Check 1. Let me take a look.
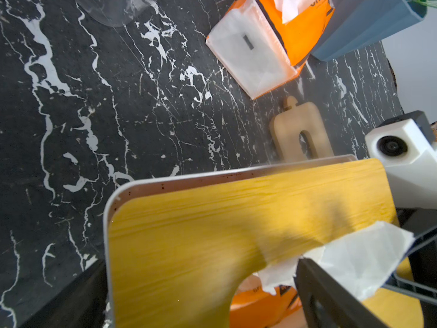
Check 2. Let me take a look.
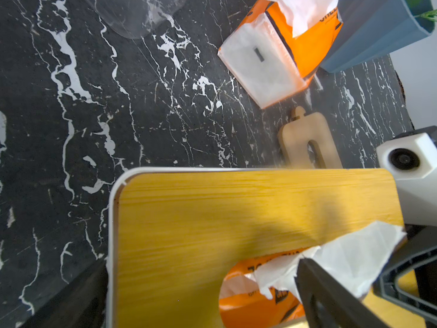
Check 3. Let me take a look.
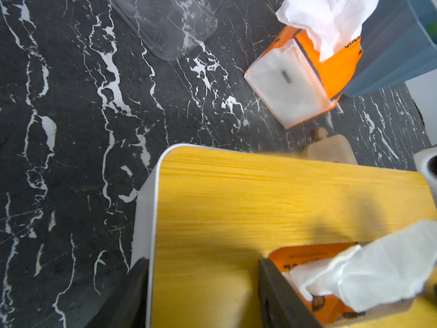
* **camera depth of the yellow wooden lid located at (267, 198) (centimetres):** 10.6
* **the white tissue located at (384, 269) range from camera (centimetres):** 9.7
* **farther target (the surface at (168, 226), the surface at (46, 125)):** surface at (46, 125)
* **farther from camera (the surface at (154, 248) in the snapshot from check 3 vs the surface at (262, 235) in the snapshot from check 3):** surface at (262, 235) in the snapshot from check 3
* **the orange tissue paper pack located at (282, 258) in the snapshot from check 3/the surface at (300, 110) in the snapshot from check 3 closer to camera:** orange tissue paper pack located at (282, 258) in the snapshot from check 3
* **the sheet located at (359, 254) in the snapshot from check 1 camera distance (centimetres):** 11.5
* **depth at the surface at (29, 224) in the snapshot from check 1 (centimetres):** 13.3
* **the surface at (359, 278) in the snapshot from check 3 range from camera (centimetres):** 9.5
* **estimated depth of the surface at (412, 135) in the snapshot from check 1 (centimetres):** 18.0
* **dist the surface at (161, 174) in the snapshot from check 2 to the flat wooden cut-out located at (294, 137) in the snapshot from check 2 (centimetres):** 23.9
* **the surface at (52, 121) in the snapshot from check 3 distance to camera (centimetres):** 14.5
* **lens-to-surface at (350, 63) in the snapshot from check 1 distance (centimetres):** 41.6
